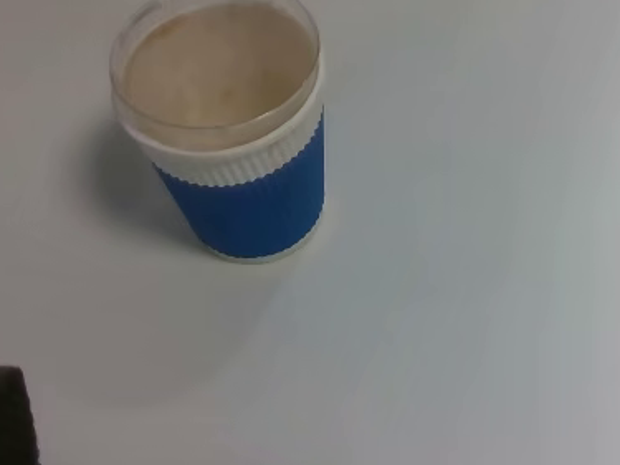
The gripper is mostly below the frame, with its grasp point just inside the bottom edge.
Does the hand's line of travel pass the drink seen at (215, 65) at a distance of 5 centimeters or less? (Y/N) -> N
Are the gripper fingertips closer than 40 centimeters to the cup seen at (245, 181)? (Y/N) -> Y
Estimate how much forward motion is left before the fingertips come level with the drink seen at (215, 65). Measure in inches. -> 10.2 inches.
